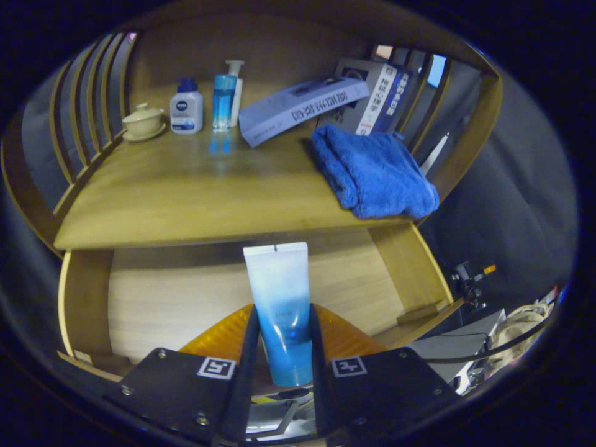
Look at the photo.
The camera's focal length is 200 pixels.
Let me check the distance from the open drawer at (176, 298) to the spot at (302, 85).
Answer:
0.498 metres
Give the depth of the tube at (281, 304) relative to the camera.
Answer:
0.123 metres
depth of the spot at (250, 149)
Answer:
0.317 metres
What is the distance between the camera and the open drawer at (176, 298)?
Answer:
0.229 metres
Looking at this photo, what's the depth of the counter at (182, 198)?
Answer:
0.206 metres
How far is the spot at (329, 229) from me, looking through this camera?
Answer:
0.238 metres
How far does the camera sit from the spot at (289, 103)?
Answer:
0.291 metres
Does the camera see the spot at (302, 85) at a greater distance than the spot at (447, 219)?
Answer:
no
